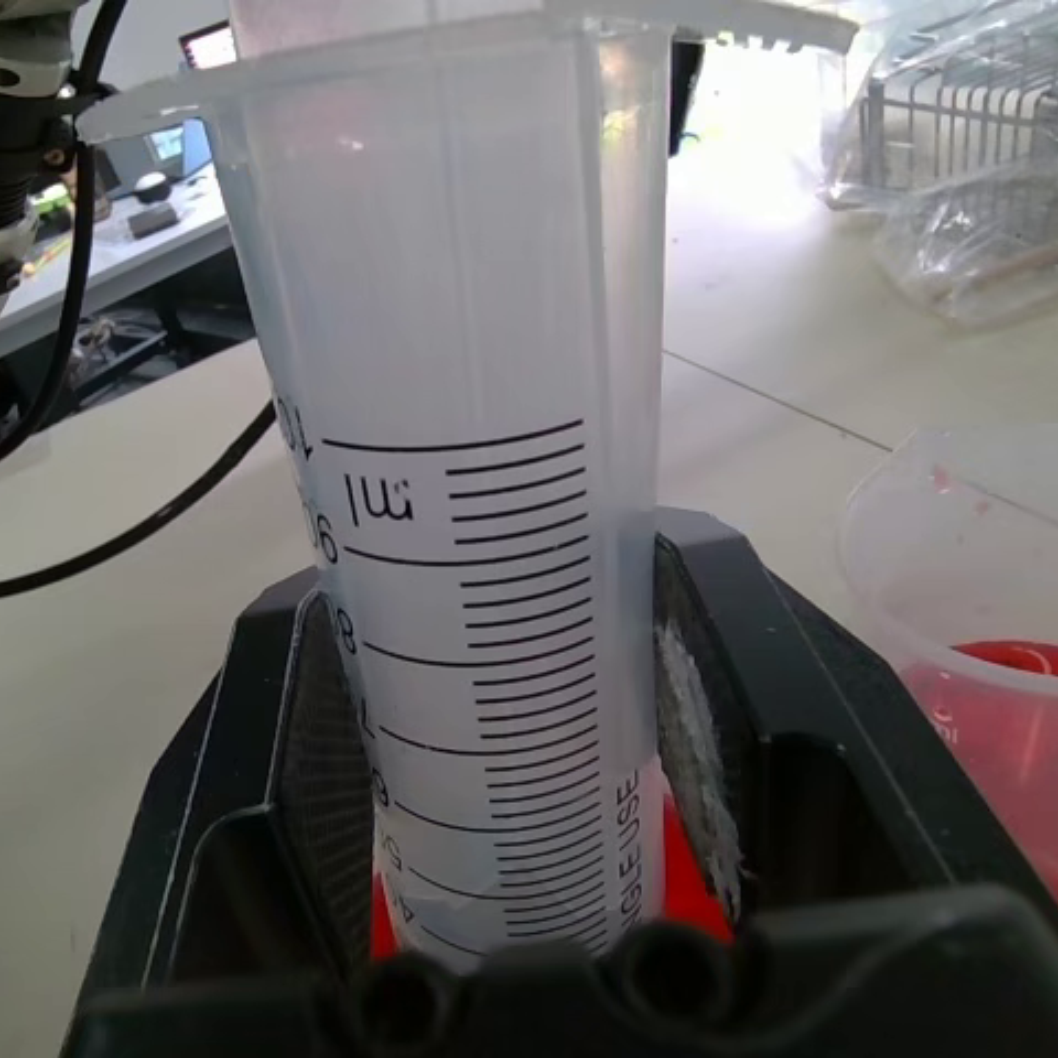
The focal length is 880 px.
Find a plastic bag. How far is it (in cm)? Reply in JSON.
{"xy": [992, 243], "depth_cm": 38.4}
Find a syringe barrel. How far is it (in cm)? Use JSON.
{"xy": [446, 208], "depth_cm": 6.2}
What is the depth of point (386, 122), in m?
0.06
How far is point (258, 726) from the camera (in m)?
0.07
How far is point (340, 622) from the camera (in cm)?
8.2
